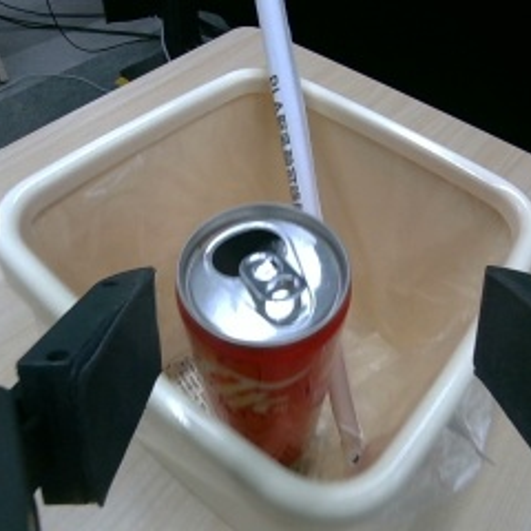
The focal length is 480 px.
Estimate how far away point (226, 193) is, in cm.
26.7
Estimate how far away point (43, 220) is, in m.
0.175
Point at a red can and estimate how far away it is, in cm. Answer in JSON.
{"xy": [264, 275], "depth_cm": 15.2}
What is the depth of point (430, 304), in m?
0.256
